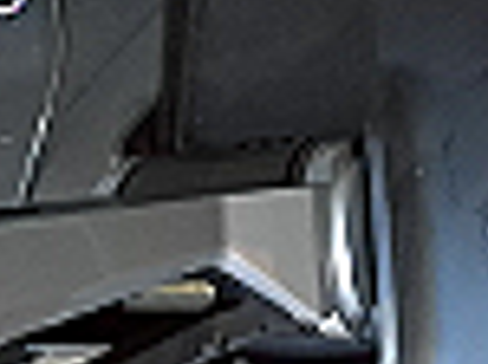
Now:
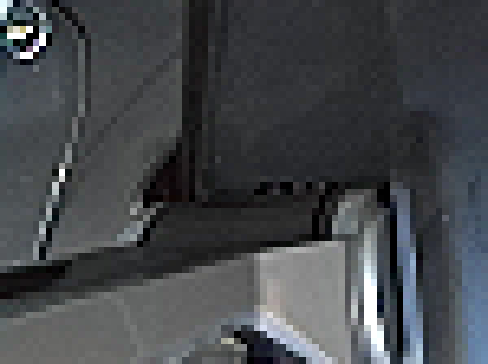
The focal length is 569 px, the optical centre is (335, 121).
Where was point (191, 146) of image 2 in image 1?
[172, 101]
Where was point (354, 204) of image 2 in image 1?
[328, 156]
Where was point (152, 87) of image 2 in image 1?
[132, 43]
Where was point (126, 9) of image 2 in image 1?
out of view
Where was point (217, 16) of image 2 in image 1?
out of view
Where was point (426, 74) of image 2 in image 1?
[404, 30]
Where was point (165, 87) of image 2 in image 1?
[145, 43]
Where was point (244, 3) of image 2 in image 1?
out of view
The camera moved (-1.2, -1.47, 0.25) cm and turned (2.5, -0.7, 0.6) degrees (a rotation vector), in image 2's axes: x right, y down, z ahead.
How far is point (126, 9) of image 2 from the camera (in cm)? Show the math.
Same point in image 1: out of view, so can't triangulate
Estimated depth ~ 52.7 cm
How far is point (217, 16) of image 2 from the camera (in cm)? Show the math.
Same point in image 1: out of view, so can't triangulate
Estimated depth ~ 53.3 cm
